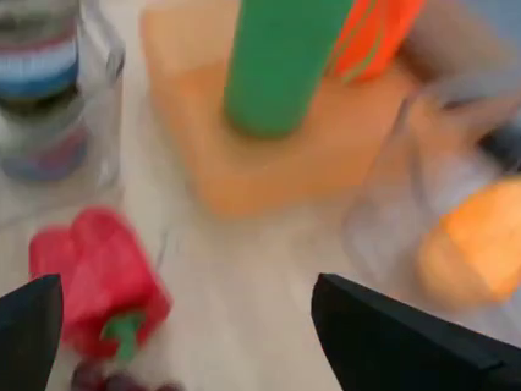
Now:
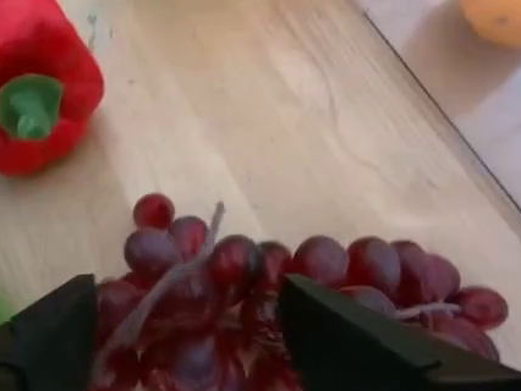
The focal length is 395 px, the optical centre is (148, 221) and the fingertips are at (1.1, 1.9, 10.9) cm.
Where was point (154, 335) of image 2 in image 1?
out of view
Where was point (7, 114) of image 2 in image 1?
[109, 335]
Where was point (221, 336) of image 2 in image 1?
out of view
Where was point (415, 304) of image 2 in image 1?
out of view
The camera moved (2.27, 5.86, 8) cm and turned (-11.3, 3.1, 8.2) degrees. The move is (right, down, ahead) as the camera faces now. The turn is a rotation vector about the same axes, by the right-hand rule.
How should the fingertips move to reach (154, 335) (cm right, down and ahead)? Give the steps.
Same point in image 1: out of view, so can't triangulate
Estimated depth ≈ 11.6 cm
Right of the camera = (x - centre x) · depth / focal length = (154 - 148) · 11.6 / 395 = 0.2 cm
Down from the camera = (y - centre y) · depth / focal length = (335 - 221) · 11.6 / 395 = 3.3 cm
Offset = (right, down, depth) - fingertips = (0.2, 3.3, 11.6) - (1.1, 1.9, 10.9) = (-0.9, 1.4, 0.7) cm
Between the fingers? maybe
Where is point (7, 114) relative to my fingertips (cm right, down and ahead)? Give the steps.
Same point in image 1: (109, 335)
Lens distortion: small
Corrected for the turn = (109, 335) rotated by (11.3, -3.1, -8.2) degrees = (100, 260)
Shift in y = 260 - 114 = 146 px
Pixels from centre = 260 - 221 = 39 px
Depth = (focal length · move down - pixels from centre · move ahead) / shift = (395 · 5.86 - 39 · 8) / 146 = (2314.7 - 312) / 146 = 2002.7 / 146 = 13.7 cm
Right of the camera = (x - centre x) · depth / focal length = (7 - 148) · 13.7 / 395 = -4.9 cm
Down from the camera = (y - centre y) · depth / focal length = (114 - 221) · 13.7 / 395 = -3.7 cm
Offset = (right, down, depth) - fingertips = (-4.9, -3.7, 13.7) - (1.1, 1.9, 10.9) = (-6.0, -5.6, 2.8) cm
Between the fingers? no
